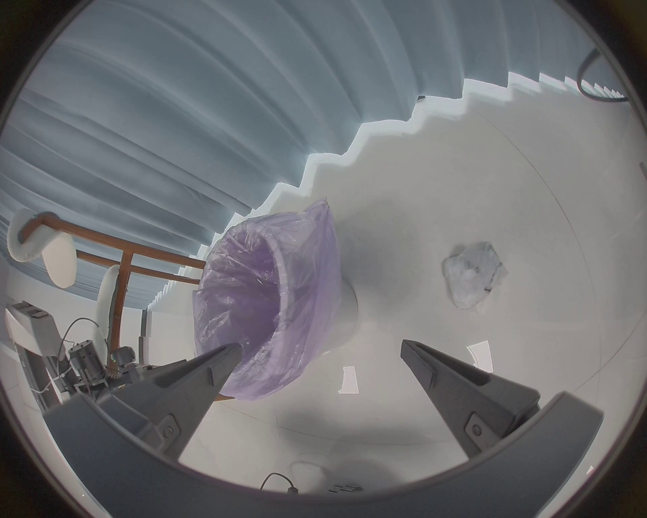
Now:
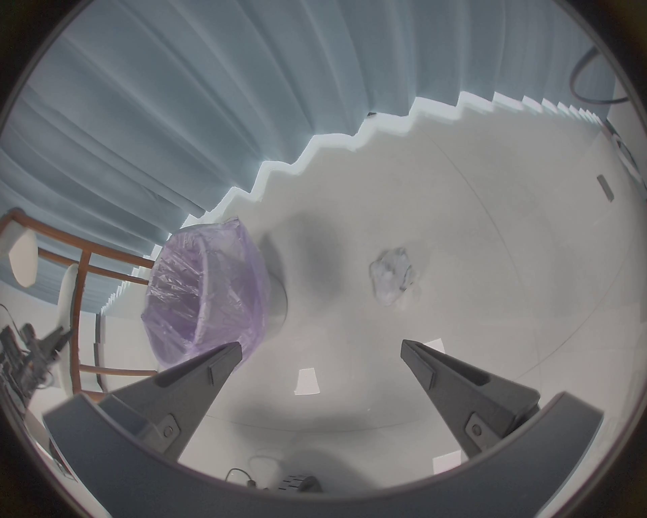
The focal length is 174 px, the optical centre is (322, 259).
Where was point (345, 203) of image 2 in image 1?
[409, 193]
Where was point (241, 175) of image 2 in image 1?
[289, 169]
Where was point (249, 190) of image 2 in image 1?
[297, 185]
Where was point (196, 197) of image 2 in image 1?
[242, 195]
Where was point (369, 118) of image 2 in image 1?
[419, 102]
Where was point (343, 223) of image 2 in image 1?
[409, 215]
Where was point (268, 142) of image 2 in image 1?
[315, 133]
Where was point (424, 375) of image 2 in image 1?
on the gripper
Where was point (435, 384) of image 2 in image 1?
on the gripper
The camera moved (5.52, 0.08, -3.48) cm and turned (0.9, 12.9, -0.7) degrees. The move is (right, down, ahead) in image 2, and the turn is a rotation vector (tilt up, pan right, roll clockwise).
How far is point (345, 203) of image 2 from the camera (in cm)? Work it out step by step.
In image 1: (409, 193)
Lens distortion: too large to triangulate
Depth by eye: about 43.8 cm
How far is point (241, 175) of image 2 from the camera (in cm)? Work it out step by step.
In image 1: (289, 169)
Lens distortion: too large to triangulate
Depth by eye: about 49.1 cm
